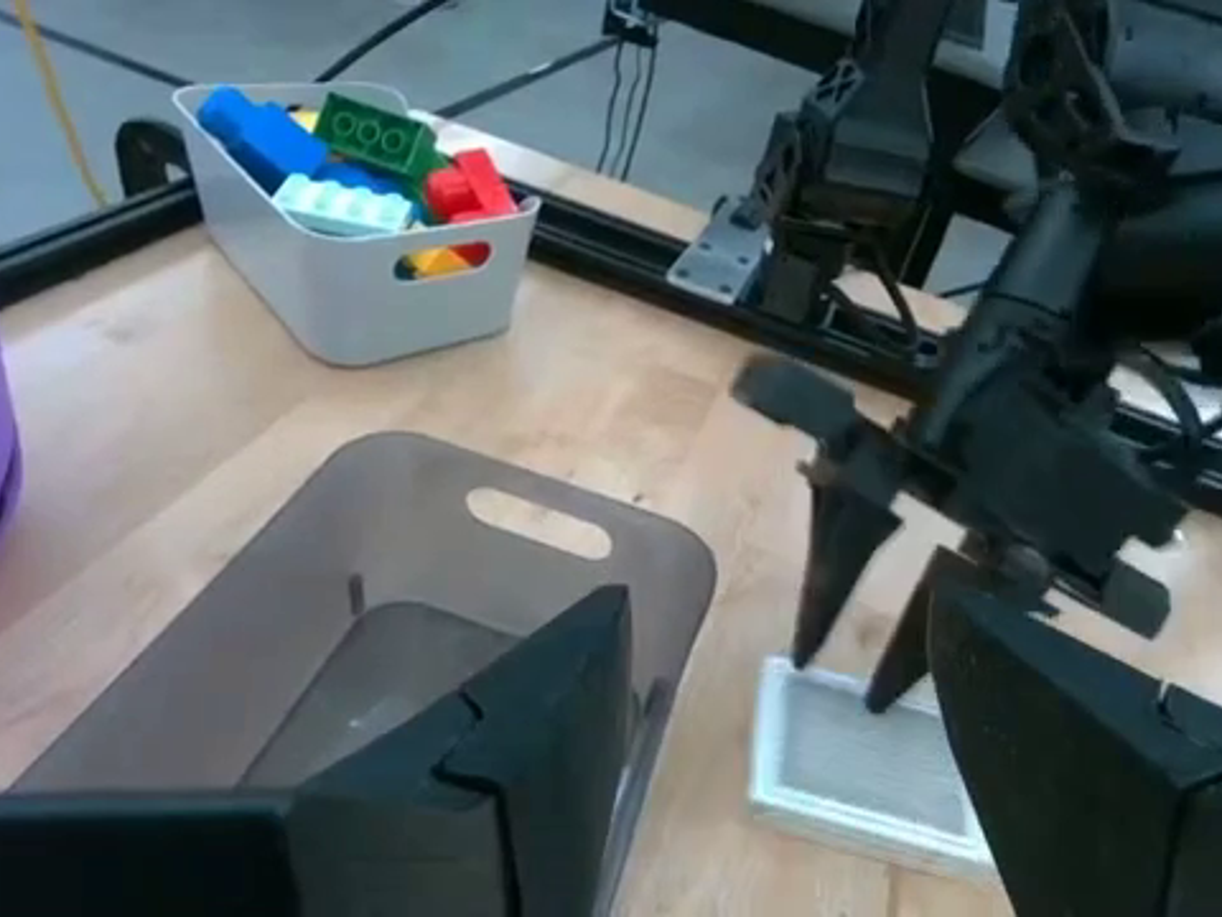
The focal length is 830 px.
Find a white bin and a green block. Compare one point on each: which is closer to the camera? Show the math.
White bin: at (367, 317), depth ≈ 42.6 cm
Green block: at (378, 138), depth ≈ 47.0 cm
Comparison: 42.6 < 47.0
Answer: white bin
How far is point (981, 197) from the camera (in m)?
0.813
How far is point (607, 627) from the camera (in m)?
0.090
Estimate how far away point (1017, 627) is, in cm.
8.9
